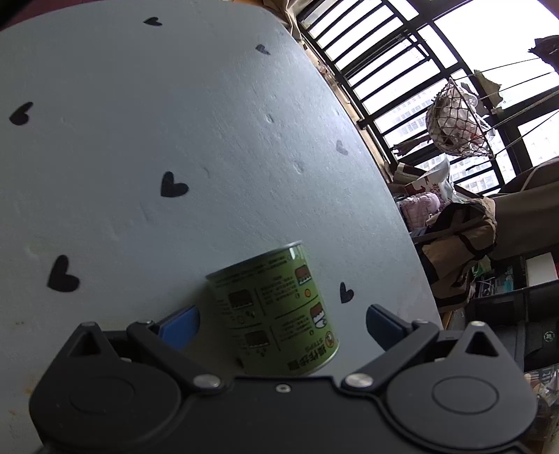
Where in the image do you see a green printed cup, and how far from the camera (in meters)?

(276, 311), 0.153 m

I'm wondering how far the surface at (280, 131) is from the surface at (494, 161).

About 1.641 m

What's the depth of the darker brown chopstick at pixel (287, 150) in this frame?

I don't see a darker brown chopstick.

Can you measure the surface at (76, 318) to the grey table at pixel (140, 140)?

About 0.155 m

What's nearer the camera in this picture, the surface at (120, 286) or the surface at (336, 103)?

The surface at (120, 286)

